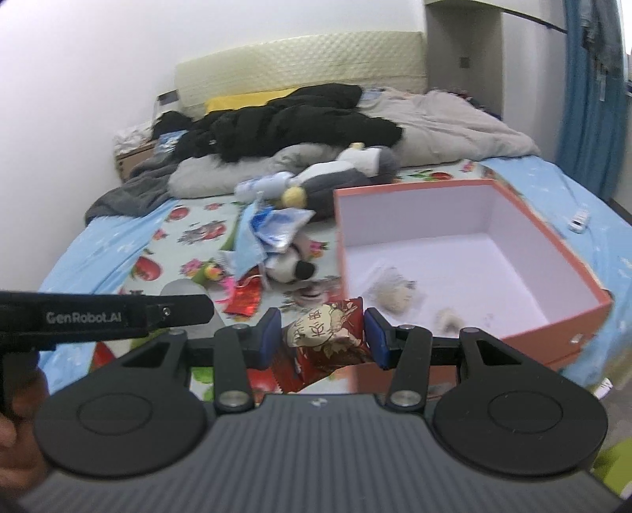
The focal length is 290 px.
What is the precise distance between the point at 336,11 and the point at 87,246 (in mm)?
2089

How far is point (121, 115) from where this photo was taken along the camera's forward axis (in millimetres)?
1566

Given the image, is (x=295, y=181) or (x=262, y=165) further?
(x=262, y=165)

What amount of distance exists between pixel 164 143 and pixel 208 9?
3.606 ft

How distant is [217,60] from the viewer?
1.688 metres

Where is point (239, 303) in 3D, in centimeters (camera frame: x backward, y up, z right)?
(-46.7, -9.8, -13.4)

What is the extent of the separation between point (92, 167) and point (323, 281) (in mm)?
1802

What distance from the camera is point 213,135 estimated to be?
2.857 ft

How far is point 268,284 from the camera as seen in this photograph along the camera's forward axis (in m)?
0.504

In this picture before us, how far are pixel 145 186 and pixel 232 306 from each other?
0.745 metres

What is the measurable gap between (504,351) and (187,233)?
0.722 metres

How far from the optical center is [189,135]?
1.073m

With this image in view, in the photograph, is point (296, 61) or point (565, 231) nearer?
point (565, 231)

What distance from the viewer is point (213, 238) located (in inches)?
25.62

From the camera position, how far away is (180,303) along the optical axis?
6.10 inches

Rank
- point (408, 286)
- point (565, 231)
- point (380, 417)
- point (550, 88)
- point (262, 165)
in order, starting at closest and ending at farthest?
point (380, 417) < point (408, 286) < point (565, 231) < point (262, 165) < point (550, 88)

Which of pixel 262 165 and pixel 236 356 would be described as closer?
pixel 236 356

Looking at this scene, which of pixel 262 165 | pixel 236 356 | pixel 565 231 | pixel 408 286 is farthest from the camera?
pixel 262 165

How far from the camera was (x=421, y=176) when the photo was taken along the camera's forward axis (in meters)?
0.792

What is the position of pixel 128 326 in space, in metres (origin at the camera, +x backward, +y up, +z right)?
(-0.102, -0.035, -0.082)

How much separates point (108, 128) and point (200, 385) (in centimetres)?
197.4

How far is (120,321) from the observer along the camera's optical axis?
0.099 meters

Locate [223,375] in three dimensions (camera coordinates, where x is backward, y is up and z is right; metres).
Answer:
(-0.065, -0.033, -0.024)
